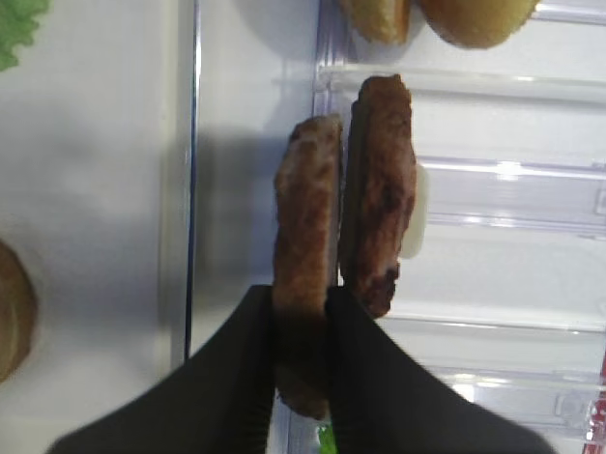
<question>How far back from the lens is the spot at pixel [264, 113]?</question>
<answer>The depth is 0.227 m.</answer>
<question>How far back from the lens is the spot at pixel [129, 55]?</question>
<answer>The depth is 0.218 m.</answer>
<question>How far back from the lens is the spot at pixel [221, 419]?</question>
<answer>The depth is 0.062 m.</answer>
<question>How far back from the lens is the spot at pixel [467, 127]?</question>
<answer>The depth is 0.229 m.</answer>
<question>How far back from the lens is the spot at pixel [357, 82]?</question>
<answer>The depth is 0.224 m.</answer>
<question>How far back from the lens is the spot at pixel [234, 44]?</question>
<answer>The depth is 0.220 m.</answer>
